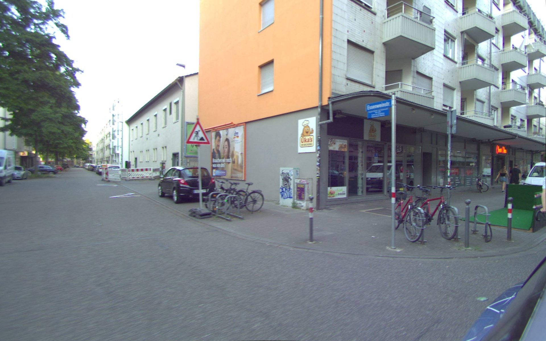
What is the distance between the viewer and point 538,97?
1067 inches

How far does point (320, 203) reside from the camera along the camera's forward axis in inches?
386

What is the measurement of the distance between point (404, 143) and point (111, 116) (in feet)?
196

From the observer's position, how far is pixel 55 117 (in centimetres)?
3266

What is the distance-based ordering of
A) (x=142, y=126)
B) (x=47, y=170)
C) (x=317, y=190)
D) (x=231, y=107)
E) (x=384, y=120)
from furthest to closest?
(x=47, y=170)
(x=142, y=126)
(x=231, y=107)
(x=384, y=120)
(x=317, y=190)

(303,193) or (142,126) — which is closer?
(303,193)

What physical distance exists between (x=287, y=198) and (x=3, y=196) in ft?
43.0

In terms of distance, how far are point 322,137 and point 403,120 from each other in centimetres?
508

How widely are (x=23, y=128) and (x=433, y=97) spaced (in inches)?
1598

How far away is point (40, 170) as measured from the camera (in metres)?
34.9

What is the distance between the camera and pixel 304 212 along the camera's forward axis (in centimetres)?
897

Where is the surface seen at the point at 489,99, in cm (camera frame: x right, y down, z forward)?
(1489, -442, 1905)

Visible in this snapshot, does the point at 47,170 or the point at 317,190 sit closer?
the point at 317,190

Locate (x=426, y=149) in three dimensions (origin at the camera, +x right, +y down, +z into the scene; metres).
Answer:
(8.09, -0.87, 14.55)

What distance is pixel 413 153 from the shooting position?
1414cm

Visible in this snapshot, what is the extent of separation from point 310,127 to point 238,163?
5194 mm

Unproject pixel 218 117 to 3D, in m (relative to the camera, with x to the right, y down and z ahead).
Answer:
(-2.89, -2.71, 15.93)

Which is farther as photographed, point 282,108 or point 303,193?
point 282,108

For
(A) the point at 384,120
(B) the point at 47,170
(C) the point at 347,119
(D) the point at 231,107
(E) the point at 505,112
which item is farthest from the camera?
(B) the point at 47,170

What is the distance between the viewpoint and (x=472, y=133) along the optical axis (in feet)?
56.7

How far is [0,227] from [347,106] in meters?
10.1

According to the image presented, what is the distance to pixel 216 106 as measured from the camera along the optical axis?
16093 mm

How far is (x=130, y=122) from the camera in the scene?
151 feet
